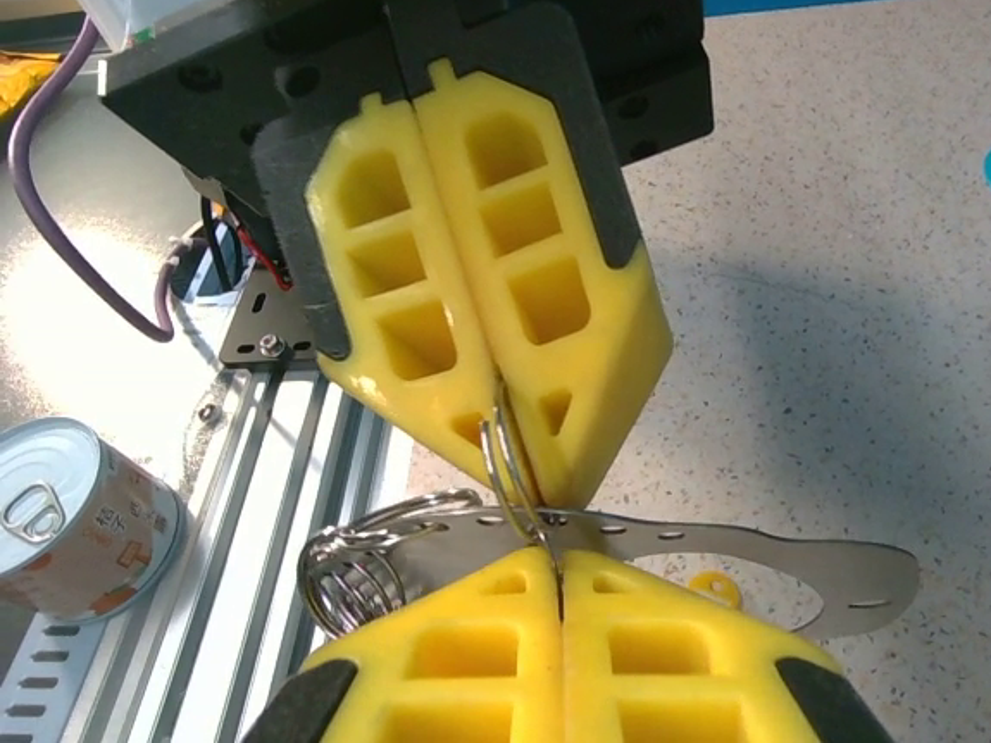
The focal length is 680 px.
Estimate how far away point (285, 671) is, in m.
0.291
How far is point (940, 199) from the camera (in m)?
0.408
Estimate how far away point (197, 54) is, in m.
0.107
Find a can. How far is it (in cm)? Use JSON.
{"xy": [90, 526], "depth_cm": 27.9}
